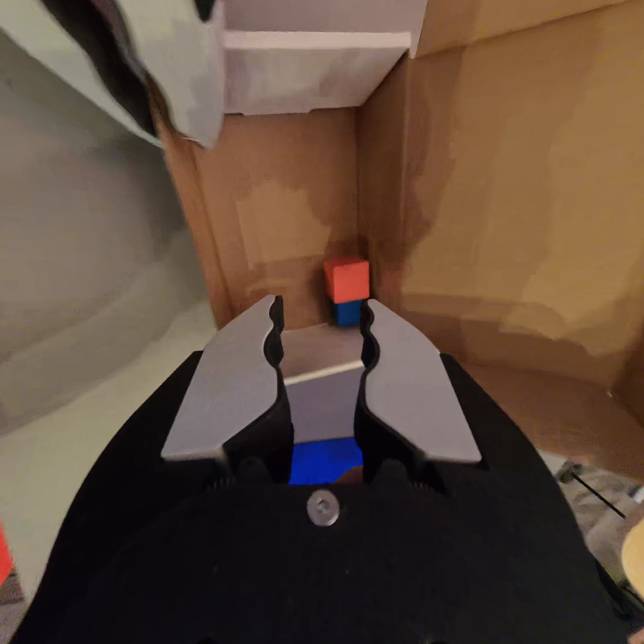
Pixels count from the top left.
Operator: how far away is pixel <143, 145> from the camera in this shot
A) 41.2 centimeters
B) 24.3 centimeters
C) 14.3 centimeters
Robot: C
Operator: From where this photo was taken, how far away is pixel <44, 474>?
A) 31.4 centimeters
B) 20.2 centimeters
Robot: B
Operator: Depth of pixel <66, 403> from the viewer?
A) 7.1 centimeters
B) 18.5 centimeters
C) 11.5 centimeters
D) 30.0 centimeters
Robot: B
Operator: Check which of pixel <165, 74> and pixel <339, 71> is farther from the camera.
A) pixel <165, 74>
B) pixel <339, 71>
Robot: B
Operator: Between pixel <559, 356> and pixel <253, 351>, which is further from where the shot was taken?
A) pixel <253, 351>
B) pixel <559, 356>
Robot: B
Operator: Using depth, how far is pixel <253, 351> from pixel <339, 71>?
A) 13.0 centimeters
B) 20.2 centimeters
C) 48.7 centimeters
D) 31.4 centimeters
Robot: A
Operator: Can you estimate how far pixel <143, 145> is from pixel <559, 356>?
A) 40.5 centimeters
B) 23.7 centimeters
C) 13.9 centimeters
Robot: B
